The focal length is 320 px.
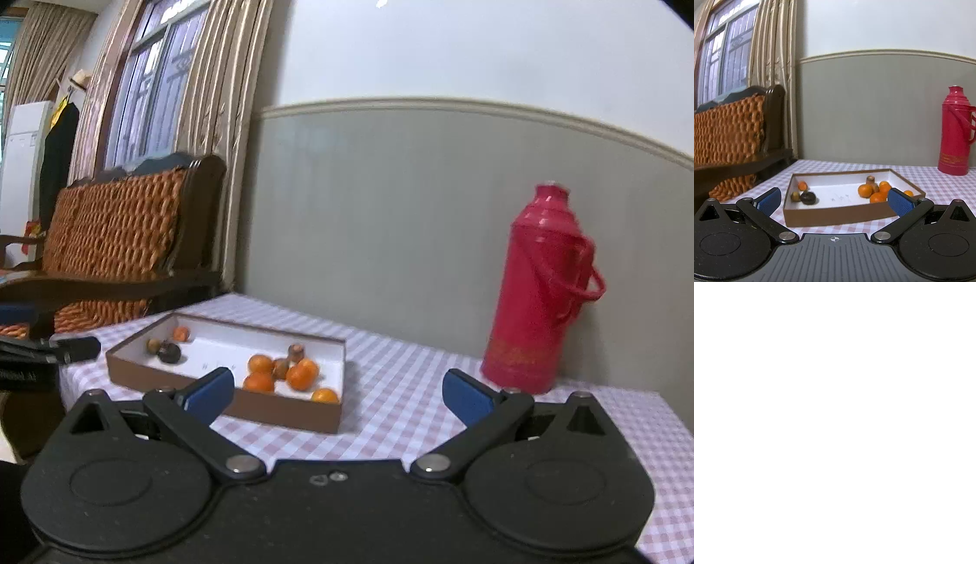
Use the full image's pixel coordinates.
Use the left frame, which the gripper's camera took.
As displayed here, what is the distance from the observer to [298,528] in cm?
4.0

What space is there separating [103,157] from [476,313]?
2207 mm

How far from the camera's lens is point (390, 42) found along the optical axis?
0.665m

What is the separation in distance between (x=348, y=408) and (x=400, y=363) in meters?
0.194

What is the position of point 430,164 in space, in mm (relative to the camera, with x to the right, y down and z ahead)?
(202, -288, 663)

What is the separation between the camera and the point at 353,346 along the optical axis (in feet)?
2.132

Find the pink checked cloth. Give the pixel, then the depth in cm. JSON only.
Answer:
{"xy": [412, 390], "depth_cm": 49.0}

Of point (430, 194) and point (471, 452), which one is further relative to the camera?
point (430, 194)

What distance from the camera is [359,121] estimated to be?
0.723m

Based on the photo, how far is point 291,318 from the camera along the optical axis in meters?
0.765

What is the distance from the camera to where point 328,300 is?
82.7cm

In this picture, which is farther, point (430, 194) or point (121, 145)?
point (121, 145)

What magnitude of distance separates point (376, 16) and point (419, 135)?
43.6 cm

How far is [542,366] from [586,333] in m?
0.197

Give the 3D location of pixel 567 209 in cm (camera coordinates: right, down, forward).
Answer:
(39.6, -14.5, 44.8)

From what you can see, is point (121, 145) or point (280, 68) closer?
point (280, 68)

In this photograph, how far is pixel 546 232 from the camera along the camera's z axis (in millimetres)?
448

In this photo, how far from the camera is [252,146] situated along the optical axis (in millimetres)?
880
